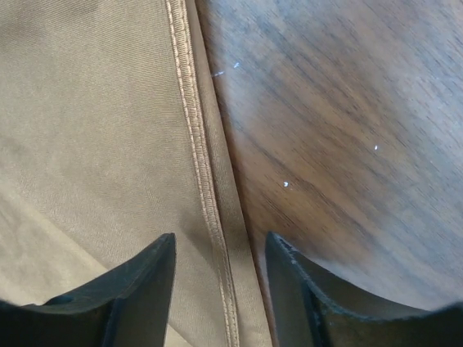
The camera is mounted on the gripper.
Which way must you shift to be aligned with the stitched hem located at 180,33: left or right?
1: left 2: right
Answer: 1: left
how much further does the gripper need to advance to be level with the stitched hem located at 180,33
1: 0.049 m 2: 0.075 m
Answer: 1: 0.049 m
